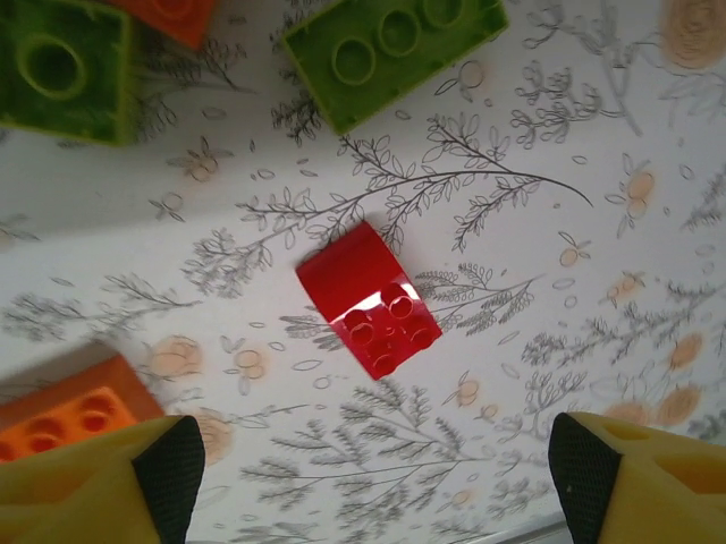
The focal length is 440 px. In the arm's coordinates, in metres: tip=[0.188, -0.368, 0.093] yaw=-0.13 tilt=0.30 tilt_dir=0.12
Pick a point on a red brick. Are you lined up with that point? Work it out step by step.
Red brick: pixel (370, 300)
Spot straight below the gripper: (319, 310)
Error right in the picture ~ 0.017 m
Error up in the picture ~ 0.002 m
Picture right, in the arm's axes = (cos(yaw), sin(yaw)) = (cos(-0.13), sin(-0.13)) = (0.992, -0.130)
Picture up, in the arm's axes = (-sin(yaw), cos(yaw)) = (0.130, 0.992)
Move = error right * picture right + error up * picture up = 0.017 * (0.992, -0.130) + 0.002 * (0.130, 0.992) = (0.017, 0.000) m
Goal = tip + move = (0.188, -0.368) + (0.017, 0.000) = (0.205, -0.368) m
Distance to move = sqrt(0.017**2 + 0.000**2) = 0.017 m
Lined up (within 0.02 m)? 0.017 < 0.02, so yes
